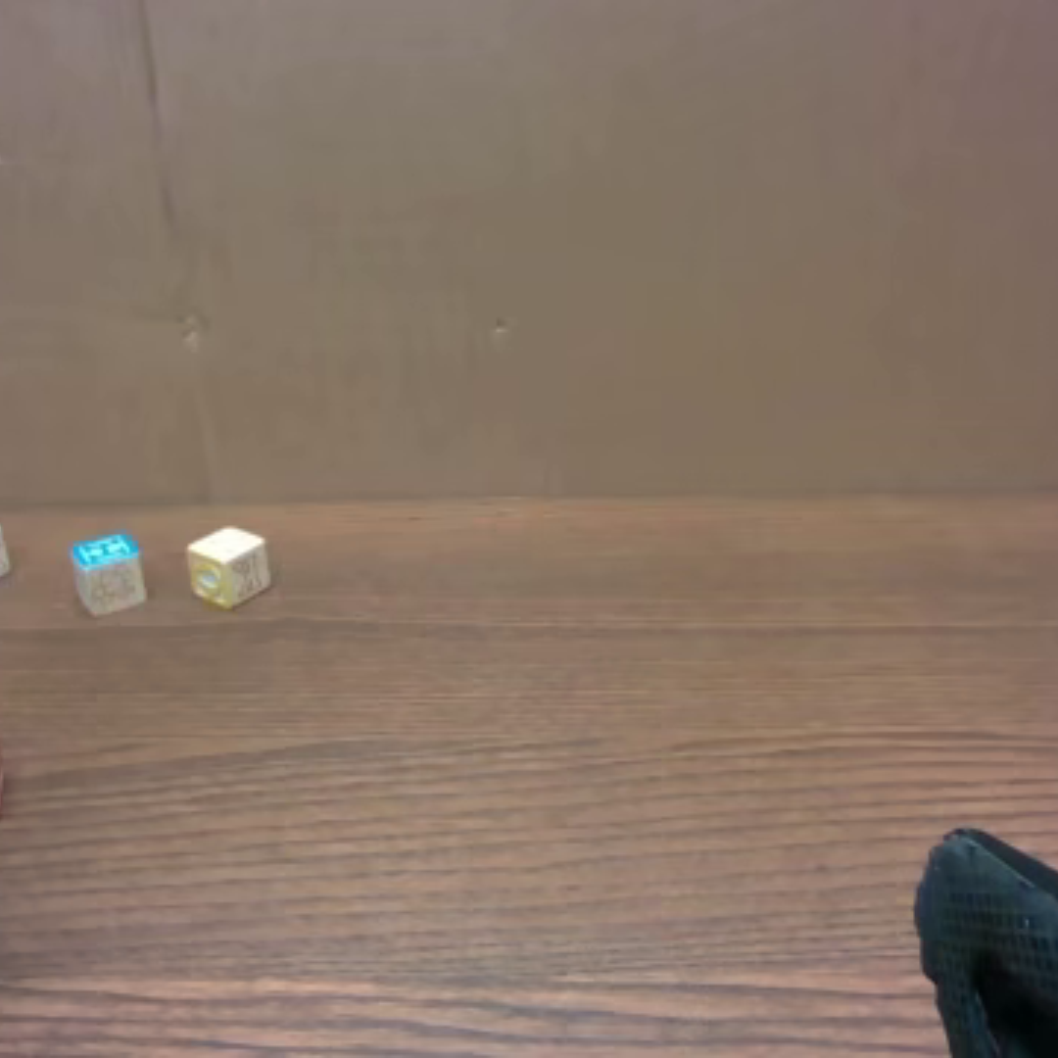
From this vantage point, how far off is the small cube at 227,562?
It's roughly 501 mm from the lens.

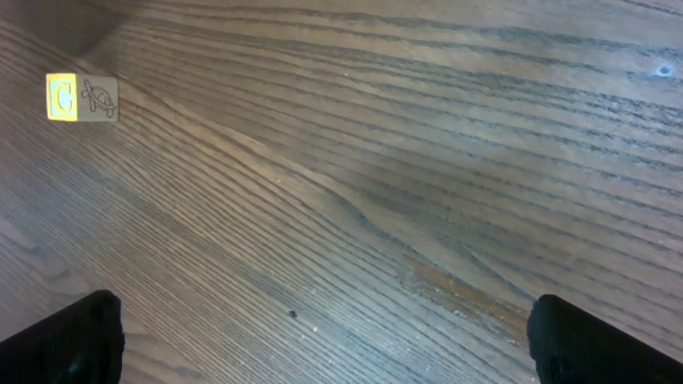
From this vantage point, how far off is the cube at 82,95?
It's roughly 256 mm from the lens.

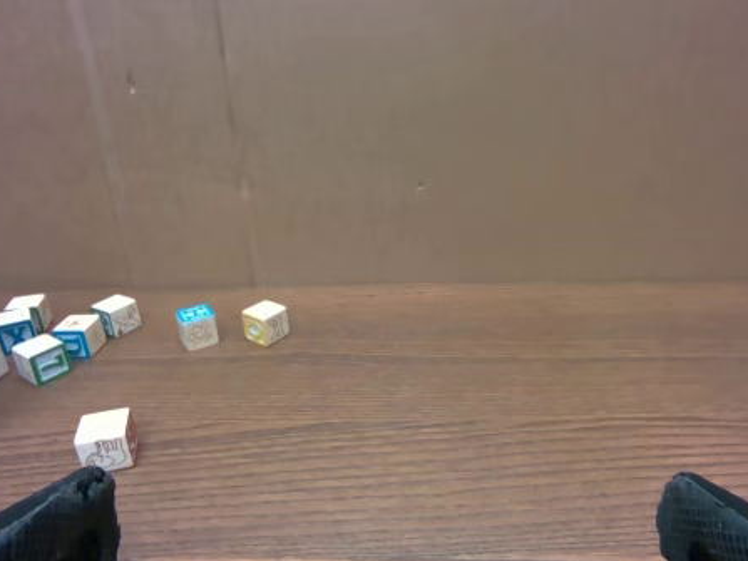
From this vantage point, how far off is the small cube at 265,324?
It's roughly 502 mm from the lens.

